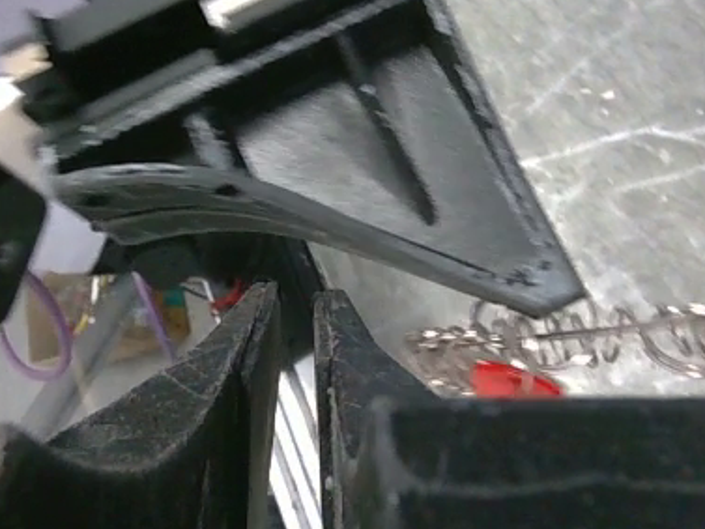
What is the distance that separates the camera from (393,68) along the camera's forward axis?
17.5 cm

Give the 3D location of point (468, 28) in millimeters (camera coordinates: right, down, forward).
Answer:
(75, -152, 467)

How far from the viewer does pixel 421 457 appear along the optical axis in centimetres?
3.6

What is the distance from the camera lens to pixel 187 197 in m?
0.173

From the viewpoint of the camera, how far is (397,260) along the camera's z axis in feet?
0.573

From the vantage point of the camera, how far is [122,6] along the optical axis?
0.155m

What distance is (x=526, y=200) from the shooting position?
170mm

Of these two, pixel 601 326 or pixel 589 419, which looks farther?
pixel 601 326

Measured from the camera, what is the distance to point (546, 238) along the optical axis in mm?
168

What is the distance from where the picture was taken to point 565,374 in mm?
415

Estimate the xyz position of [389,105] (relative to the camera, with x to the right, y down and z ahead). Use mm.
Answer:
(9, -38, 173)

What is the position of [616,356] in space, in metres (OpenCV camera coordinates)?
(0.140, 0.048, 0.401)

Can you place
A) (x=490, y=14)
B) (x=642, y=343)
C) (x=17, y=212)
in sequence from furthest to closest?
1. (x=490, y=14)
2. (x=642, y=343)
3. (x=17, y=212)

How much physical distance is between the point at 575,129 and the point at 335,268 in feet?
0.581

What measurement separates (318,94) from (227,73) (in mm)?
23

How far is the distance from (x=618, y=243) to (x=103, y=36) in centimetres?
32.5

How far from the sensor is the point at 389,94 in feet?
0.569

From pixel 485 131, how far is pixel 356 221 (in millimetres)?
37

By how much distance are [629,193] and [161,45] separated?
1.028 ft

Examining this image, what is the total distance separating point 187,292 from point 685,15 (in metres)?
0.367

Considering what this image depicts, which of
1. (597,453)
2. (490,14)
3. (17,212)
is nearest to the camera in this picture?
(597,453)

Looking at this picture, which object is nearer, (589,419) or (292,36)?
(589,419)

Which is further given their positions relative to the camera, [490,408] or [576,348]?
[576,348]
